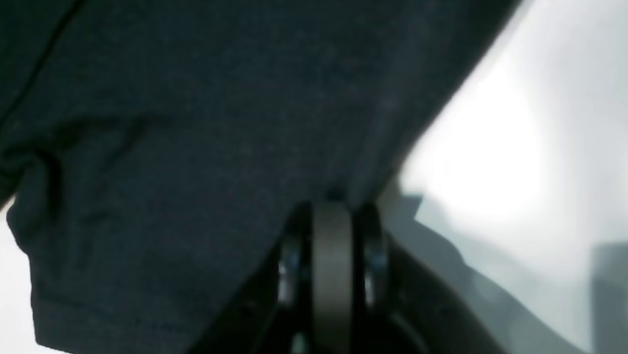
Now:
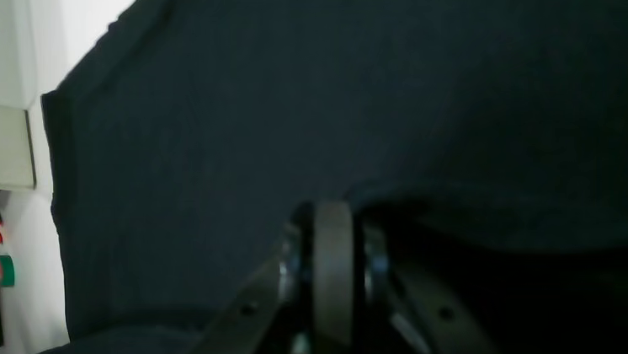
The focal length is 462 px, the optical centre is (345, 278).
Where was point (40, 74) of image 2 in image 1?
out of view
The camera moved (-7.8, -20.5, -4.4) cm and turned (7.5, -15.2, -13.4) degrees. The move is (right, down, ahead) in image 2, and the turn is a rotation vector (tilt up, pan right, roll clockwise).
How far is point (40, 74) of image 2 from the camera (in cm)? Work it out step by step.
Match in image 1: out of view, so can't triangulate
Depth ≈ 56.8 cm
